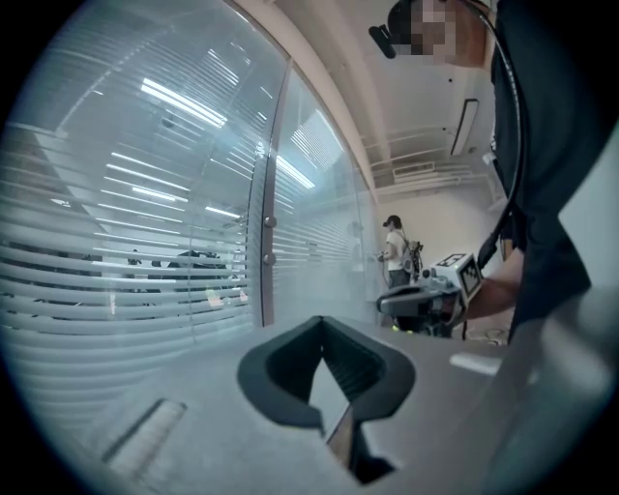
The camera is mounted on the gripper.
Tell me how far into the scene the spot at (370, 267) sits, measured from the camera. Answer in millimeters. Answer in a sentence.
The range from the camera to the spot at (370, 267) is 1436 millimetres.
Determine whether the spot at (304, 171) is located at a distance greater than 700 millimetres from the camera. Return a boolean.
False
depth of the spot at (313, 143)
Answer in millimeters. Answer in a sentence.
The camera sees the spot at (313, 143) at a depth of 652 millimetres.
